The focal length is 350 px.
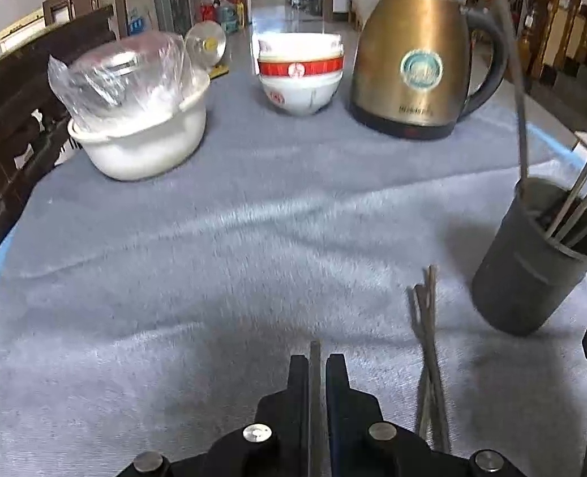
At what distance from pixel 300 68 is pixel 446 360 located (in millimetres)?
363

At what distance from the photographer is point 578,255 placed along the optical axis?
6.11 inches

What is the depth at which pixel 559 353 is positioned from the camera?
0.21 meters

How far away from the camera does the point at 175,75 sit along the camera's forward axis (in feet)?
1.07

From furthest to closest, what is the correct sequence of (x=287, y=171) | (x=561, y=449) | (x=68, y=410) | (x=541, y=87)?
(x=541, y=87), (x=287, y=171), (x=68, y=410), (x=561, y=449)

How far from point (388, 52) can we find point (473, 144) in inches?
6.83

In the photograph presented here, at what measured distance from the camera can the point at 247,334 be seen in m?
0.24

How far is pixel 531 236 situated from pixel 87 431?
0.32 metres

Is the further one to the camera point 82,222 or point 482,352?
point 82,222

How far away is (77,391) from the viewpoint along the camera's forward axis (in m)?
0.21

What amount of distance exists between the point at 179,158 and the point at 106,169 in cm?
8.9

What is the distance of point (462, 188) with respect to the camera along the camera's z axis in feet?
1.16

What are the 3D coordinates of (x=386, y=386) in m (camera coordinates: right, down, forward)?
(0.062, 0.097, 0.209)

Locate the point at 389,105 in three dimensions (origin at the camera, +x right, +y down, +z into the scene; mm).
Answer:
(117, -168, 400)

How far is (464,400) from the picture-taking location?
19.6 cm

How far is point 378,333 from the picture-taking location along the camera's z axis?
9.32 inches

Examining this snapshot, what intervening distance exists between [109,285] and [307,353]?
0.605 ft

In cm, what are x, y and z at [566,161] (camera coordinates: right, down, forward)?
(41.0, -13.2, 40.1)

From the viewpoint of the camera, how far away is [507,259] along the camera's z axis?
0.670 feet

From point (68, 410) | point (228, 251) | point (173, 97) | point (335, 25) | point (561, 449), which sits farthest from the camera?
point (335, 25)

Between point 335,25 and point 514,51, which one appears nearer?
point 514,51

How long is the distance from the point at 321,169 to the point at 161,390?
0.890ft

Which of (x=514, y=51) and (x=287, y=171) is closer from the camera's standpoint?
(x=514, y=51)
